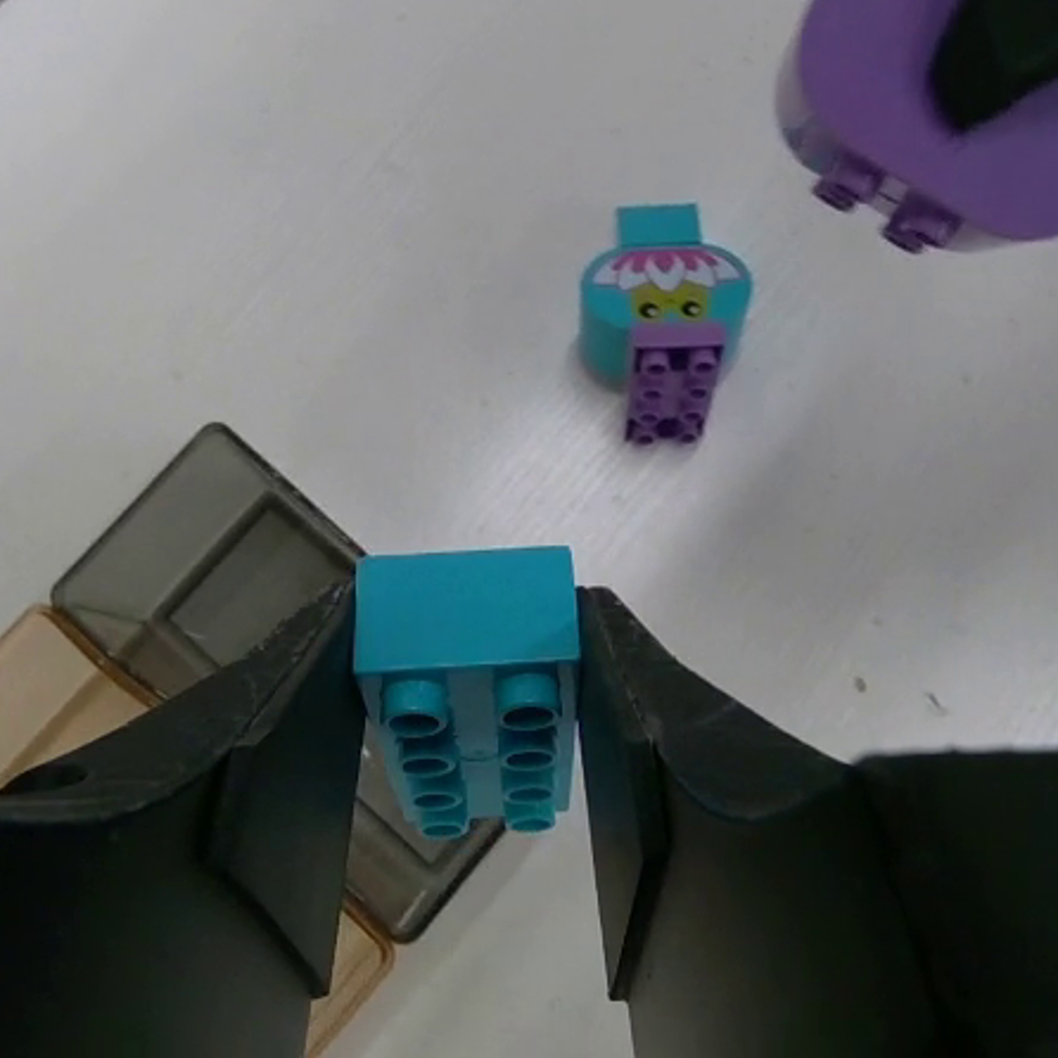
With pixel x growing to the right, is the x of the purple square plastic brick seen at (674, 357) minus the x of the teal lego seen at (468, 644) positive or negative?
positive
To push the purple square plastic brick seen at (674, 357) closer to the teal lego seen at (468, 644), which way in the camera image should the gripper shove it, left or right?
left
